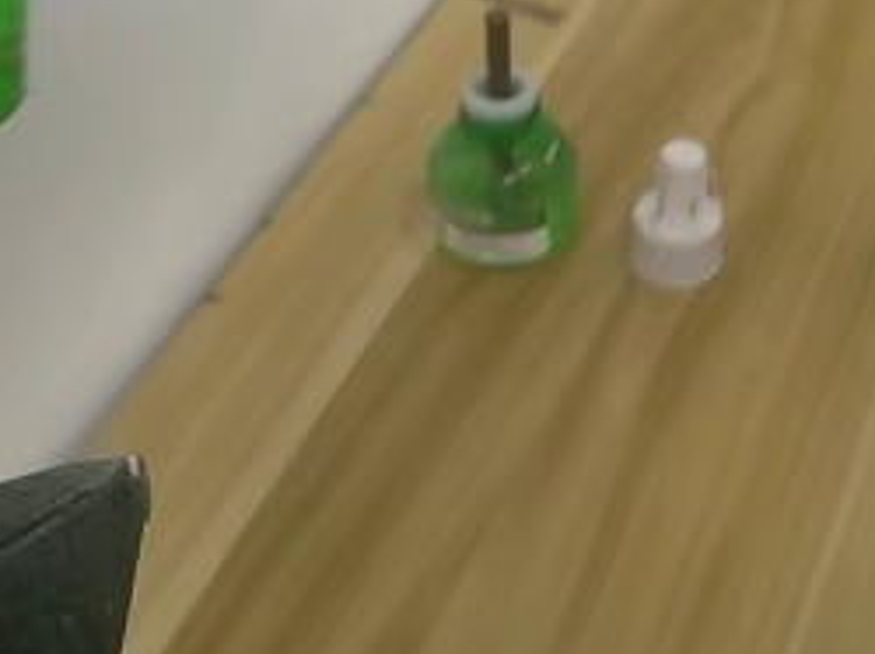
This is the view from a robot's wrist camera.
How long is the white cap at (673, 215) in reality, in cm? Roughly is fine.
4 centimeters

